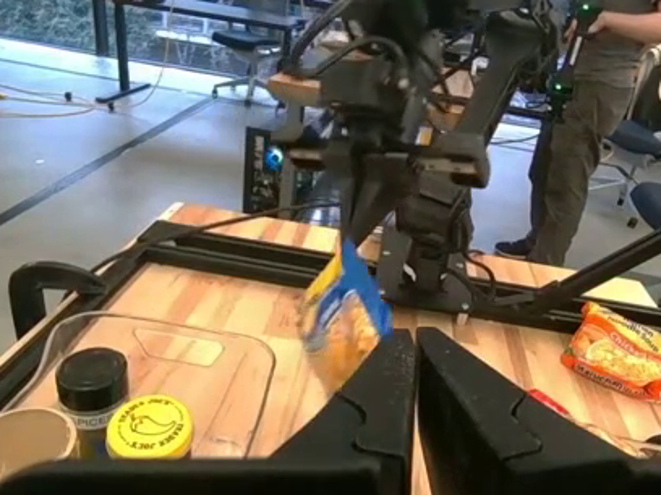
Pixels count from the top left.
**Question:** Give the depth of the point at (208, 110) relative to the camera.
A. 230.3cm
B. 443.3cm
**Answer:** B

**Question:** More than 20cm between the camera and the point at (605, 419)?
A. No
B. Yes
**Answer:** B

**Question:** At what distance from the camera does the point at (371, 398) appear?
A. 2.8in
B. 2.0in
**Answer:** A

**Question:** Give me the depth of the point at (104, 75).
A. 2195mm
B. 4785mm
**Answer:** B

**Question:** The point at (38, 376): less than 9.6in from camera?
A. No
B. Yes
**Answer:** A

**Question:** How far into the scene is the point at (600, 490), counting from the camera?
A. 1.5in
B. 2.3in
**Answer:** A

